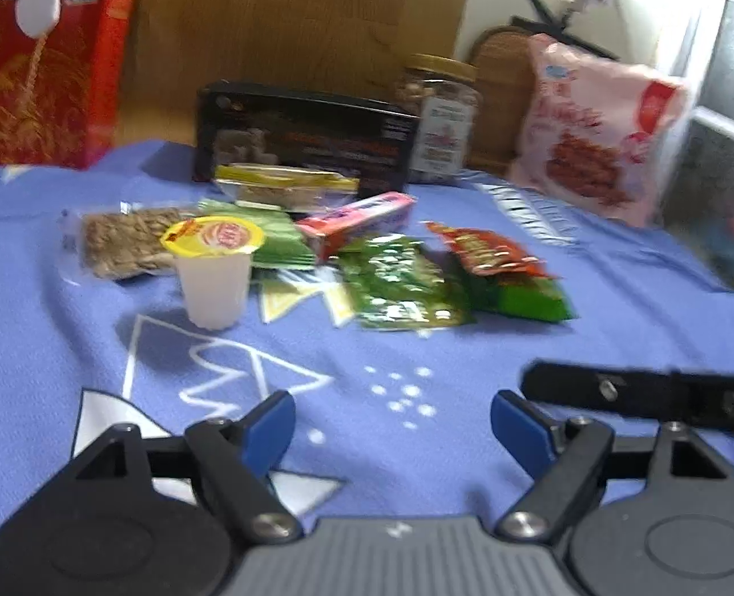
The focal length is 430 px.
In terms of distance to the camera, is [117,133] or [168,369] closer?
[168,369]

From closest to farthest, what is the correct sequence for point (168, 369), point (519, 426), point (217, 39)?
point (519, 426), point (168, 369), point (217, 39)

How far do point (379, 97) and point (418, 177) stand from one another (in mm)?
132

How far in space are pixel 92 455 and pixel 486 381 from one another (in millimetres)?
171

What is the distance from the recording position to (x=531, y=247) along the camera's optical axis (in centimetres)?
35.2

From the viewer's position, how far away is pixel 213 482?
7.2 centimetres

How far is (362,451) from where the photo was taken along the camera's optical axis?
0.497 feet

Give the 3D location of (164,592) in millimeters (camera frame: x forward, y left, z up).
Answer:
(42, 28, -39)

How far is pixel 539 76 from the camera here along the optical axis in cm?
47.8

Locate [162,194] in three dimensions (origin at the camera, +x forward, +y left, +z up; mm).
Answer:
(298, 161, 80)

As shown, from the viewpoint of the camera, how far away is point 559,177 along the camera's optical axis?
1.667 ft

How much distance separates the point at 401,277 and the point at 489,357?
73mm

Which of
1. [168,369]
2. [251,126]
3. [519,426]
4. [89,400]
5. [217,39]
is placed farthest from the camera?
[217,39]

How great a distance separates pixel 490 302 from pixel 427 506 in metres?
0.143

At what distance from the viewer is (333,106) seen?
0.321 m

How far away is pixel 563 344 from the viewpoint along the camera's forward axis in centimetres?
23.3

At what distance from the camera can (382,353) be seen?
200mm

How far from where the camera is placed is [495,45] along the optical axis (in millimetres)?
477

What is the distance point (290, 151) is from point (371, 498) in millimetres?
280

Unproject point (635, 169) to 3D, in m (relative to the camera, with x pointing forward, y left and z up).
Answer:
(0.453, -0.345, 0.170)

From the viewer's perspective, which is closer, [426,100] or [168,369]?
[168,369]

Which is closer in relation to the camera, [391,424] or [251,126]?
[391,424]

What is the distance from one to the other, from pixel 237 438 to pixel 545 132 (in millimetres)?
547
